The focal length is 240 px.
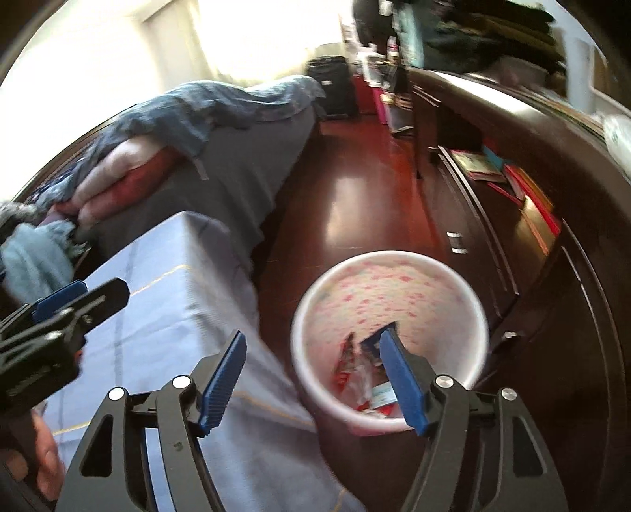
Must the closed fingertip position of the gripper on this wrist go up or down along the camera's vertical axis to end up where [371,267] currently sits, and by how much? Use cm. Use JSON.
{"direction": "up", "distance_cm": 4.1}

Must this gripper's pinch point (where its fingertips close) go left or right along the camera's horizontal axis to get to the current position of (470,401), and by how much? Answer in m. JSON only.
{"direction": "right", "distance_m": 0.055}

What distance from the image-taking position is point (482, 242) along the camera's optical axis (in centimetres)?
42.3

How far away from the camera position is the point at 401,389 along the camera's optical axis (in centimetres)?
8.3

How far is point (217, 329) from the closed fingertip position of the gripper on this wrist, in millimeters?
165

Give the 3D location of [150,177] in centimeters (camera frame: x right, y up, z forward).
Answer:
(-38.4, 22.1, 45.1)

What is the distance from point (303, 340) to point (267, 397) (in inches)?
3.84

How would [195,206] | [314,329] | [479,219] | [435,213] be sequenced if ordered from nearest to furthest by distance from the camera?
[314,329] < [479,219] < [195,206] < [435,213]

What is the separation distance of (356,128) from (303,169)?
89.5 cm

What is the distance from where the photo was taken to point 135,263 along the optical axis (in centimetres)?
30.4

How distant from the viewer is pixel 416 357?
0.286ft

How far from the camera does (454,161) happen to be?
1.862 feet

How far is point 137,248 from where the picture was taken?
0.335 metres

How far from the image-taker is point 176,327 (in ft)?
0.660

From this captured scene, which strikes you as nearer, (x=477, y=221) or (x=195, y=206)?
(x=477, y=221)

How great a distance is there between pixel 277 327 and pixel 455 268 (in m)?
0.593

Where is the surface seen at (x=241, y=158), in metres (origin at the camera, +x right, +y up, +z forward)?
(-0.240, 0.385, 0.743)

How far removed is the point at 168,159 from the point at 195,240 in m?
0.303

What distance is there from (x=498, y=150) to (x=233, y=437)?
2.678 ft

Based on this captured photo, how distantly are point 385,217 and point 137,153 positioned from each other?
969 mm

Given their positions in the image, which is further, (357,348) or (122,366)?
(357,348)

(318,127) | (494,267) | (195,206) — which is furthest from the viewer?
(318,127)

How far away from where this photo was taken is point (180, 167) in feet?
1.659

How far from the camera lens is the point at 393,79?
1.079 m

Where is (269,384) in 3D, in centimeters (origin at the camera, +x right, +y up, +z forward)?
(-6.1, -16.6, 31.9)

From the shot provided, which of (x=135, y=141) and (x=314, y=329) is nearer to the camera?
(x=314, y=329)

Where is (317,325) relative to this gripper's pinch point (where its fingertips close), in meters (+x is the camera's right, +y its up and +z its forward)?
(0.006, -0.035, 0.179)
